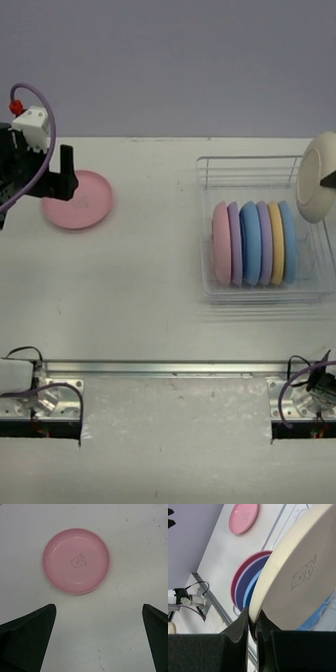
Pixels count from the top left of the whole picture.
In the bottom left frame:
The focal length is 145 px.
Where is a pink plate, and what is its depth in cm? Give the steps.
Pixel: (75, 560)
Endpoints: (42, 561), (109, 561)
Apparent span = 109 - 42 = 67 px
Physical span ≈ 19.6 cm
Distance from the camera = focal length × physical span / apparent span = 145 × 19.6 / 67 = 42.4 cm
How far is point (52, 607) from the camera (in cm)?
14.1
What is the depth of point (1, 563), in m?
0.43
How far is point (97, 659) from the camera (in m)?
0.41
